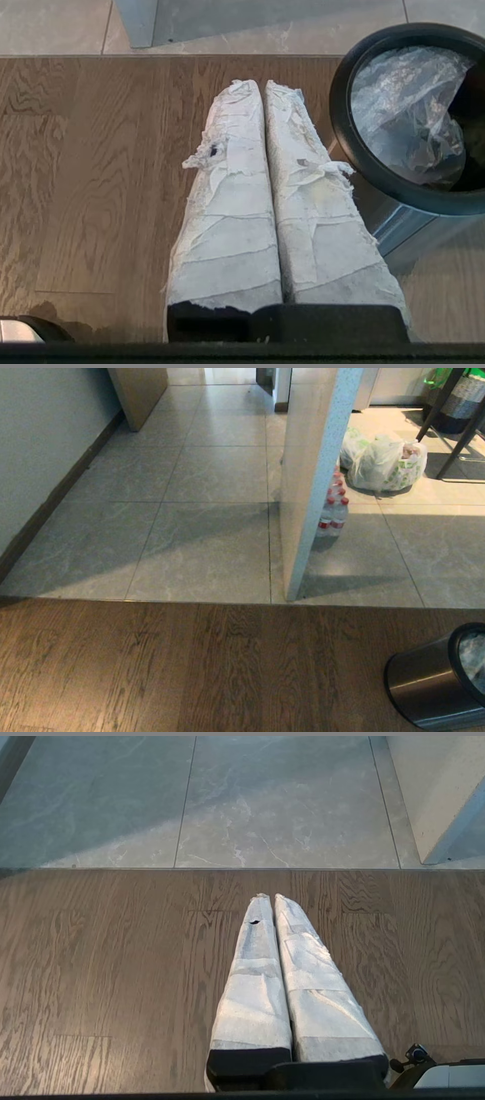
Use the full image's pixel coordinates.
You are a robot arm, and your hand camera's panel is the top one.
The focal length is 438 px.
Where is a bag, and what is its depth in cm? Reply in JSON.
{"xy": [410, 114], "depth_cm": 45.0}
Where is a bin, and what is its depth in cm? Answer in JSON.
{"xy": [437, 204], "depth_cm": 40.6}
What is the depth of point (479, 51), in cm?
47.2
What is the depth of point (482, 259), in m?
0.681
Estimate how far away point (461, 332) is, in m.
0.635
